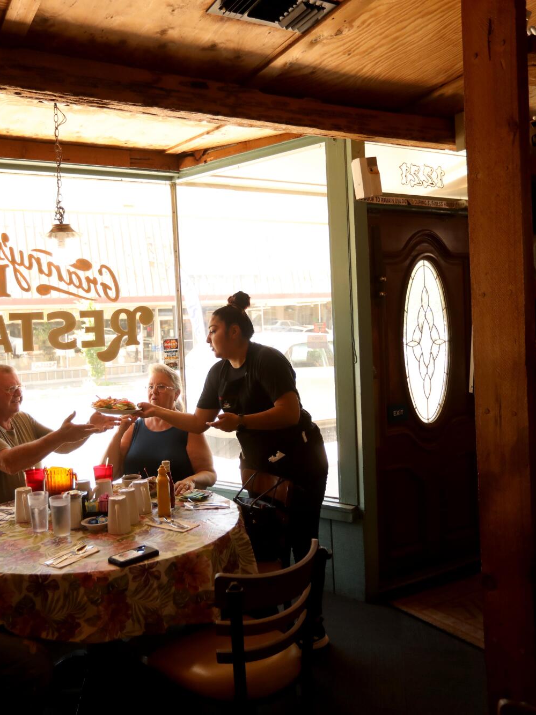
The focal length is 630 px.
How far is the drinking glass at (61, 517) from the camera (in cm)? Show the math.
Edges: (59, 494), (60, 536)
True size ≈ 15.9 cm
Size in the image = √((60 - 59)² + (536 - 494)²) = 42 px
Distance from the camera = focal length × true size / size in the image = 630 × 15.9 / 42 = 238.5 cm
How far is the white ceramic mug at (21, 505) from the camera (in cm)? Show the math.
Edges: (23, 486), (21, 524)
True size ≈ 15.7 cm
Size in the image = √((23 - 21)² + (524 - 486)²) = 38 px
Distance from the camera = focal length × true size / size in the image = 630 × 15.7 / 38 = 260.3 cm
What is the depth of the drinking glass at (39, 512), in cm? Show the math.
Edges: (37, 491), (41, 532)
True size ≈ 16.5 cm
Size in the image = √((41 - 37)² + (532 - 491)²) = 41 px
Distance from the camera = focal length × true size / size in the image = 630 × 16.5 / 41 = 253.5 cm
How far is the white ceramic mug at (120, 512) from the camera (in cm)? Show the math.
Edges: (119, 494), (119, 535)
True size ≈ 15.5 cm
Size in the image = 535 - 494 = 41 px
Distance from the camera = focal length × true size / size in the image = 630 × 15.5 / 41 = 238.2 cm
